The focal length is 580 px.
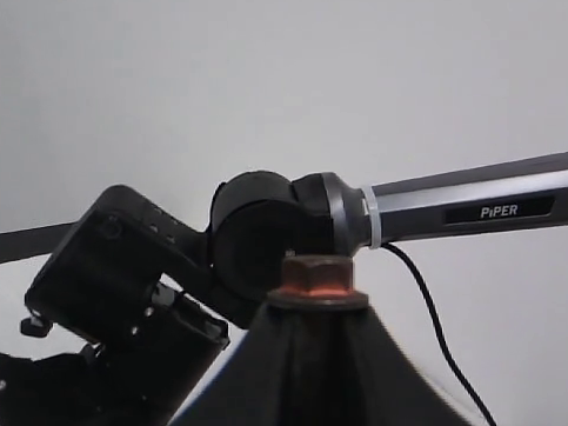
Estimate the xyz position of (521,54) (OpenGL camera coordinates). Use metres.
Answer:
(0.273, 0.182, -0.655)

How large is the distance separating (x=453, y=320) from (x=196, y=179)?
1.373 ft

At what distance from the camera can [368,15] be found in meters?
0.72

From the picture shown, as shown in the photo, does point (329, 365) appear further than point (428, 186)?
No

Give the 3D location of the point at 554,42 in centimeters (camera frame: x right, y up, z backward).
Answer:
(30.3, 19.1, -63.7)

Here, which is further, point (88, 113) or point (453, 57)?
point (88, 113)

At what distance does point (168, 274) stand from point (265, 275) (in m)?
0.06

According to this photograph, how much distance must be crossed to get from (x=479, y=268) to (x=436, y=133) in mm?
181

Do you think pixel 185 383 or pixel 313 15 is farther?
pixel 313 15

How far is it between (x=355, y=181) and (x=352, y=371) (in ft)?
2.26

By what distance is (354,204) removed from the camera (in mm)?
361

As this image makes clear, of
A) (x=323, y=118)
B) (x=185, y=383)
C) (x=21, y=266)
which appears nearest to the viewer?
(x=185, y=383)

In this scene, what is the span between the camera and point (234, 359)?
93 millimetres

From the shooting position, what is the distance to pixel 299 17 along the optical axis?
2.476 ft

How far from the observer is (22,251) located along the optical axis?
2.257ft

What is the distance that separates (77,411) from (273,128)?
559 mm

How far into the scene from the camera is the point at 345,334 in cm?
10.4

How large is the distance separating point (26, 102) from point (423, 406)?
102.5cm

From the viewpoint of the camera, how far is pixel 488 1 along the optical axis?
0.66 m

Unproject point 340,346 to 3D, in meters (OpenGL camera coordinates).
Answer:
(0.010, -0.023, -0.103)

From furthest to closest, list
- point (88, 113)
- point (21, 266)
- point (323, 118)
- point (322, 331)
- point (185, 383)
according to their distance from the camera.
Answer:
point (88, 113), point (323, 118), point (21, 266), point (185, 383), point (322, 331)

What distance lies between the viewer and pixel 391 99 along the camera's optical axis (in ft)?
2.40

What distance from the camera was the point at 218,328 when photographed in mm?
347
